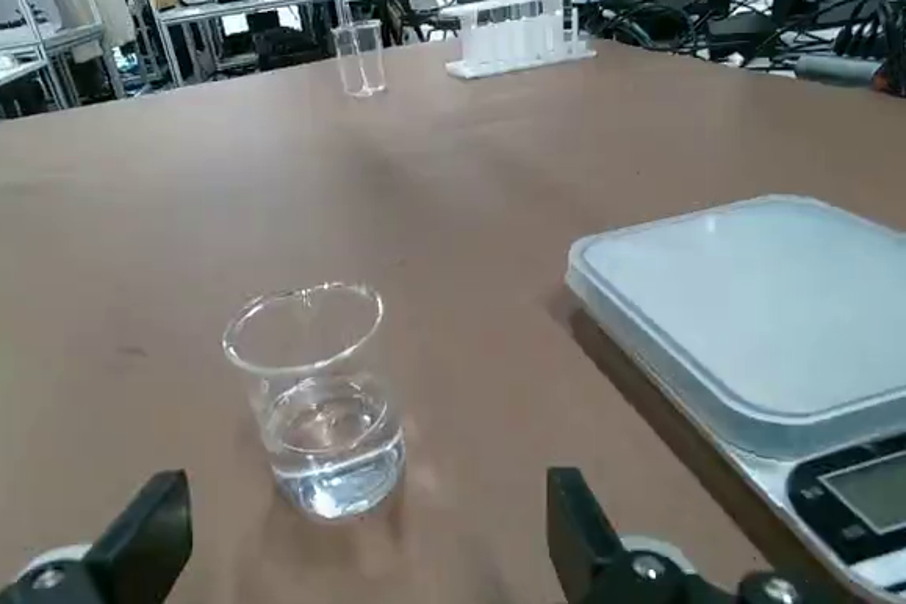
Q1. How far is the balance at (758, 310) laterally from where the fingertips are?
[A] left by 5.9 in [B] right by 5.9 in
A1. [B] right by 5.9 in

Q2. The balance at (758, 310) - up or down from the gripper's centerline in the wrist image?
[A] down [B] up
A2. [B] up

Q3. From the tips of the fingers, how far forward along the approach axis is the balance at (758, 310)?
[A] 3.5 in [B] 7.4 in [C] 1.7 in
A3. [A] 3.5 in

